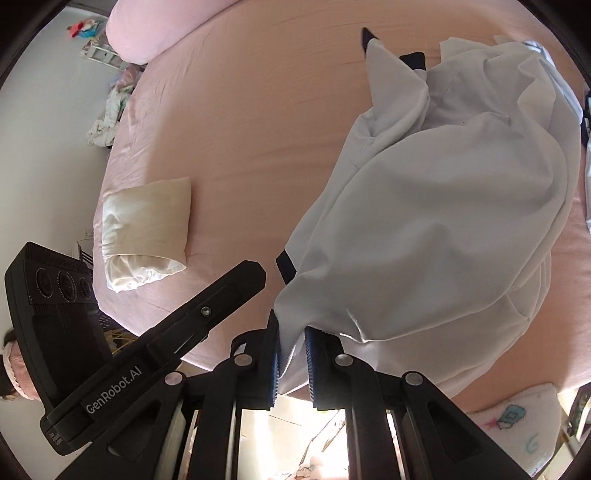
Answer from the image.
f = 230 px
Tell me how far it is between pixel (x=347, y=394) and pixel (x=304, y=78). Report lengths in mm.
Approx. 314mm.
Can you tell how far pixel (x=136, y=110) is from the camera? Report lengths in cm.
Approx. 52.8cm.
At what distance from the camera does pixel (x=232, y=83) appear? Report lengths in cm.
Approx. 28.7cm.
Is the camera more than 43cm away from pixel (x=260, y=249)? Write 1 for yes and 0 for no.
0
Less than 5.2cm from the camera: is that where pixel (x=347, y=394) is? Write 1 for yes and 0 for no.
0
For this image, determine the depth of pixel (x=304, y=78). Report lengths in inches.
Approx. 8.7in.
